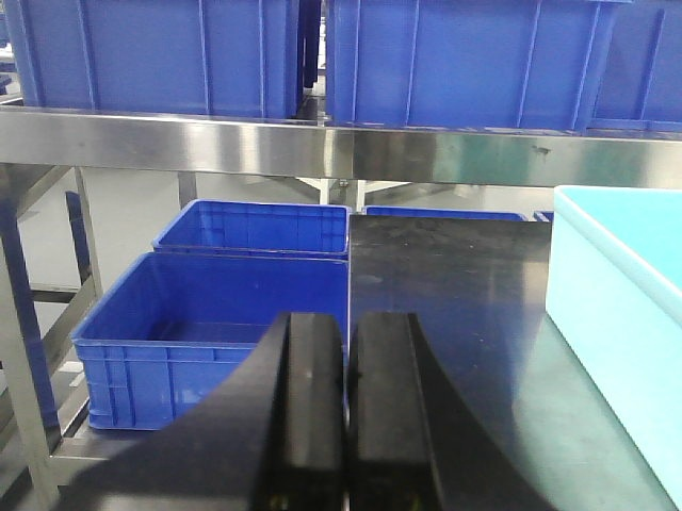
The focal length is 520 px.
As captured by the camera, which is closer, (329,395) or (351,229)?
(329,395)

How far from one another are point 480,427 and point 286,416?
0.032 meters

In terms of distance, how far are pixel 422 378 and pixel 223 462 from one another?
0.131 ft

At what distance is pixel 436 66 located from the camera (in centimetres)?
62.0

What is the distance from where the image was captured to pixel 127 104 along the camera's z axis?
2.062 ft

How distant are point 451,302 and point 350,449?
0.373 meters

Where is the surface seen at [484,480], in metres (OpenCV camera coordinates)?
(0.020, 0.032, 0.068)

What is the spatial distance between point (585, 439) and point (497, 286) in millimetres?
184

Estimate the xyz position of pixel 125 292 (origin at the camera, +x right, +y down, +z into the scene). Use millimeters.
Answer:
(-349, 105, 907)

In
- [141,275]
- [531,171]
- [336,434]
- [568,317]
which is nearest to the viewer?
[336,434]

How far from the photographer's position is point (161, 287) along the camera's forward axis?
1.018 metres

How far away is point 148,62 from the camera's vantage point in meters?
0.612

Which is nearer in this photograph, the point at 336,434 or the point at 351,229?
the point at 336,434

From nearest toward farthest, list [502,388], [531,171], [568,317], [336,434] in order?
[336,434], [502,388], [568,317], [531,171]

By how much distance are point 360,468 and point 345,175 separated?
0.515 metres

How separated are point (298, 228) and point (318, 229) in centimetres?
4.3

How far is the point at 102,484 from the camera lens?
0.197 ft

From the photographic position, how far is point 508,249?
551mm

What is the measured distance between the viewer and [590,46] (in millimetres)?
611

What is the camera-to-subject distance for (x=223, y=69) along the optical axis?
613mm

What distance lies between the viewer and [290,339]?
10.9 centimetres

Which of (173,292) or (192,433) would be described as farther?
(173,292)

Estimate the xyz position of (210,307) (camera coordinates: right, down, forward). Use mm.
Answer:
(-231, 149, 1031)
